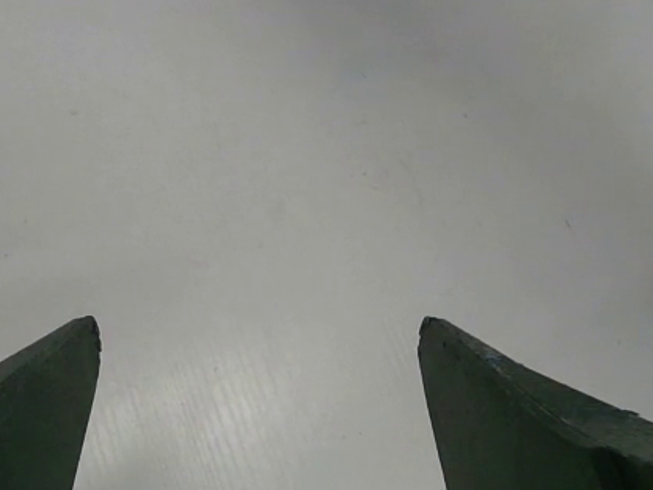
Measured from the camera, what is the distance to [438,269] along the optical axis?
37.7cm

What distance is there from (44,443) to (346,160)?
287 millimetres

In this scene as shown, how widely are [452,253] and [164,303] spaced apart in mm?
181

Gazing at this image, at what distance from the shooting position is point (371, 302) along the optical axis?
1.147ft

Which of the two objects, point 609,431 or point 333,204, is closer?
point 609,431

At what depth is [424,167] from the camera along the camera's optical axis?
0.40 m

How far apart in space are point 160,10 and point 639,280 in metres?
0.37

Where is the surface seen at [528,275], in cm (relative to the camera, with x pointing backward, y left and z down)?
(-40.6, -12.8, 2.0)

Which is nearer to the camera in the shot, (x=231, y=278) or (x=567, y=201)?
(x=231, y=278)

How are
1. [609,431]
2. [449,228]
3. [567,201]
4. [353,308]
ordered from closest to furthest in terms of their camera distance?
[609,431], [353,308], [449,228], [567,201]

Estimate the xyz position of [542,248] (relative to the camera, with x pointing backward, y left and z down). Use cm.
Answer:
(-41.9, -14.1, 0.3)

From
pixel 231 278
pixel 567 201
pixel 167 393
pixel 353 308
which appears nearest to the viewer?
pixel 167 393

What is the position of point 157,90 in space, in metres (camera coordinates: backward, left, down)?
(-0.335, 0.093, -0.085)

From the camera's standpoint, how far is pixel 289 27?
1.279ft

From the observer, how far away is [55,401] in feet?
0.37

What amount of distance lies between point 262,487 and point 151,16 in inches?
10.41

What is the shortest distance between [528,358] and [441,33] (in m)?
0.23

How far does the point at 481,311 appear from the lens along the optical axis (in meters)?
0.38

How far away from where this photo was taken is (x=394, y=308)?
13.98 inches

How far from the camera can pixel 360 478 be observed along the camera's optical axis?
31.3 cm

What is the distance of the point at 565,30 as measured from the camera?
1.668ft

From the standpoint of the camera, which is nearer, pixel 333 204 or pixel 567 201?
pixel 333 204

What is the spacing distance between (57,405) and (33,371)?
1.4 centimetres
